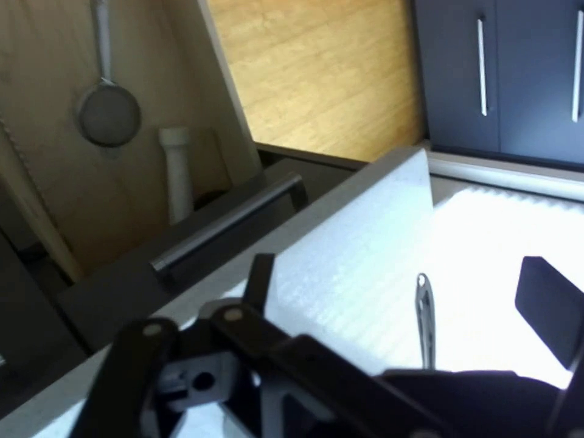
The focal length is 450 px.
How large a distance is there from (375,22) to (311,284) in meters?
2.591

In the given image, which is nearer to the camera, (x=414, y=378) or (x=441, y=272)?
(x=414, y=378)

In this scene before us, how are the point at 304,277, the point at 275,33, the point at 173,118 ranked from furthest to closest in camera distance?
the point at 275,33 > the point at 173,118 > the point at 304,277

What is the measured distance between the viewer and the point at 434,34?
111.94 inches

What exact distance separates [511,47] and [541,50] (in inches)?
6.55

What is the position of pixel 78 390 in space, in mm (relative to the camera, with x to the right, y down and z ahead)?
(-134, 108, 287)

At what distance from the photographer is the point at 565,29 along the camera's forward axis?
226.6 centimetres

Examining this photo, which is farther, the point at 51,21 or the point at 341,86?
the point at 341,86

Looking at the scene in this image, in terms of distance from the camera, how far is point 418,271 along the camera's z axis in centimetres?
48.7

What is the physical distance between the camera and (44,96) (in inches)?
21.17

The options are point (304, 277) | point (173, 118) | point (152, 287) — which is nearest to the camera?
point (304, 277)

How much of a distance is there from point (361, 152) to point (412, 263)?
241.7 centimetres

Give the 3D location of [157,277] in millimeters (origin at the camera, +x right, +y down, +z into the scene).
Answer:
(-124, 54, 418)

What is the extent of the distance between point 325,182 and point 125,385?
45.7 centimetres

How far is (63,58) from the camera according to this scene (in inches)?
21.31

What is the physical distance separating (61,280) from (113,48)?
294 millimetres

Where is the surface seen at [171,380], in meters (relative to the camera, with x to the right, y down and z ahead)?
(-0.029, 0.039, 0.108)

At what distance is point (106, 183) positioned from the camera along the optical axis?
614 mm

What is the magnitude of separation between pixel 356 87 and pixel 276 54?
62.9cm

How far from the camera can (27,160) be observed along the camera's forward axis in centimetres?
53.9

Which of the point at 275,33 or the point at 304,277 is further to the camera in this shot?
the point at 275,33

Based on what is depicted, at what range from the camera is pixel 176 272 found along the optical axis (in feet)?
1.379

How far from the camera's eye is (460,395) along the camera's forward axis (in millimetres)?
90
